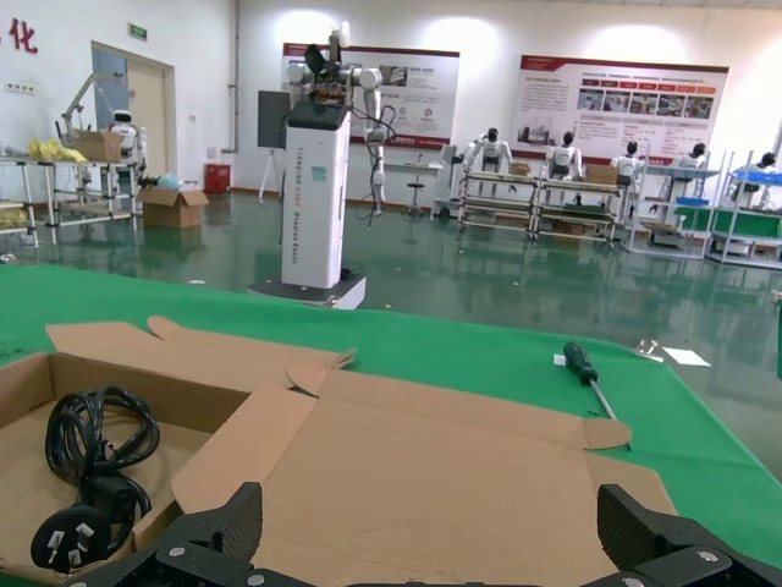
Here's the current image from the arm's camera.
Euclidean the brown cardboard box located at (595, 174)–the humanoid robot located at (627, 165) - 36.3 cm
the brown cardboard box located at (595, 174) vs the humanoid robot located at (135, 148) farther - The brown cardboard box
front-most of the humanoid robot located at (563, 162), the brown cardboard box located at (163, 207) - The brown cardboard box
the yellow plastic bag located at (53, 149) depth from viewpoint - 397.1 cm
